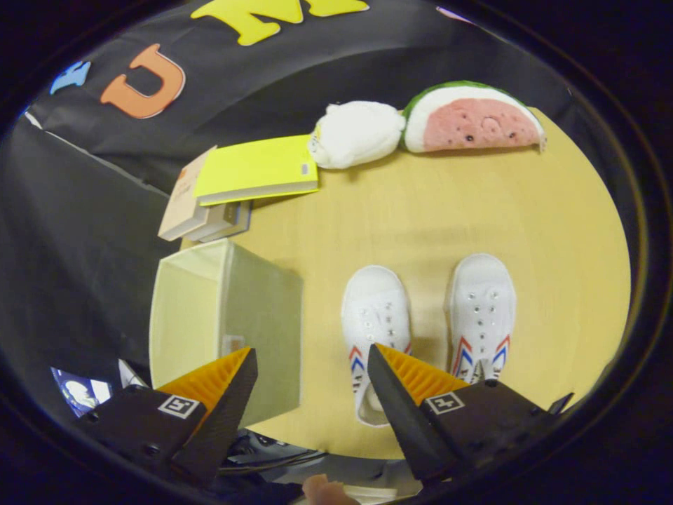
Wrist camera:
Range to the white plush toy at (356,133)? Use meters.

Its depth is about 0.323 meters.

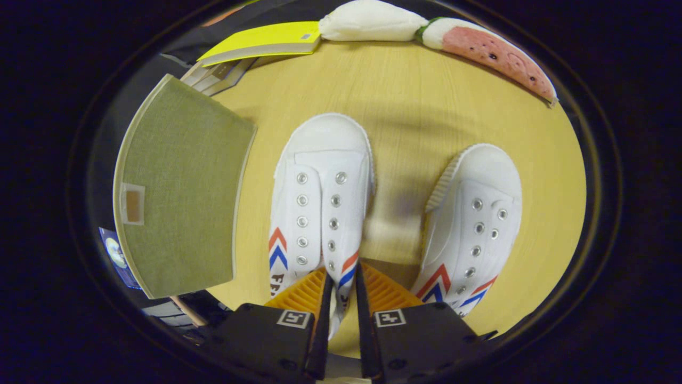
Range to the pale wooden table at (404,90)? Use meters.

Its depth is about 0.153 meters.

